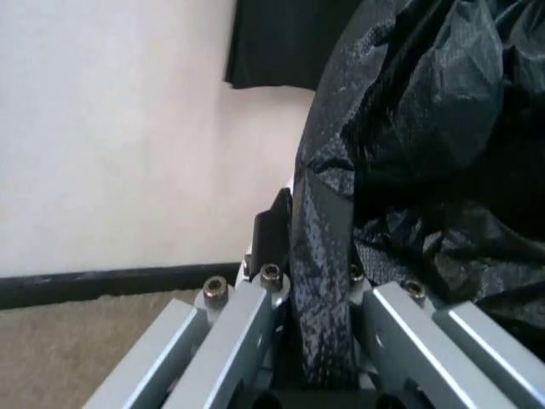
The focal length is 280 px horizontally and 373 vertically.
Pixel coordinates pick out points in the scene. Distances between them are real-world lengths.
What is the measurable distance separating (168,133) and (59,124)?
0.127 m

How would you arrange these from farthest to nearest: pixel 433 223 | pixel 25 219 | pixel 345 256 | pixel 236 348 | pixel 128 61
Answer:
pixel 25 219 → pixel 128 61 → pixel 433 223 → pixel 345 256 → pixel 236 348

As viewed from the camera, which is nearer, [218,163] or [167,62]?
[167,62]

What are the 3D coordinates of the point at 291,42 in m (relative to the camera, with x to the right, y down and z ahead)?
(0.023, -0.142, 0.318)

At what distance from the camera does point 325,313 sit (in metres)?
0.084

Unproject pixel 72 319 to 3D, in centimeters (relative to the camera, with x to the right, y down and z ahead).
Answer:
(-33.8, 14.5, 45.8)

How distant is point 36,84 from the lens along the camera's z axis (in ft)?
0.997

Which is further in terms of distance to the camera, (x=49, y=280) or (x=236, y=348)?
(x=49, y=280)

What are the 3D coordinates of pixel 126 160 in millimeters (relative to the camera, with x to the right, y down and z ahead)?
(-205, -47, 382)

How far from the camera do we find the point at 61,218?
39.8 cm

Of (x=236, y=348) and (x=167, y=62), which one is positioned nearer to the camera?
(x=236, y=348)

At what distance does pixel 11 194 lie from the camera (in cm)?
35.8

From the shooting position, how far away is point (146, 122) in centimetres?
36.4

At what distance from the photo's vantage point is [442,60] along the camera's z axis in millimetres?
120

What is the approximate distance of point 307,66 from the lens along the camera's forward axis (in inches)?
13.64

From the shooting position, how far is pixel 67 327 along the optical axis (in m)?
0.449

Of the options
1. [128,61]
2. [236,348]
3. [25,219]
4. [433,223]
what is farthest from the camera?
[25,219]

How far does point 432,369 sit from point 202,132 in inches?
14.87

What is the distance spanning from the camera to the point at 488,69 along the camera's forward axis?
0.398 ft

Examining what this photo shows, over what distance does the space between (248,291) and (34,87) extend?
36.2cm

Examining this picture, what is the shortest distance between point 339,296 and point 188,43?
321 millimetres

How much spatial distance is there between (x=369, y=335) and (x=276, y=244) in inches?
1.59

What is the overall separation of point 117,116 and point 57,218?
0.526ft
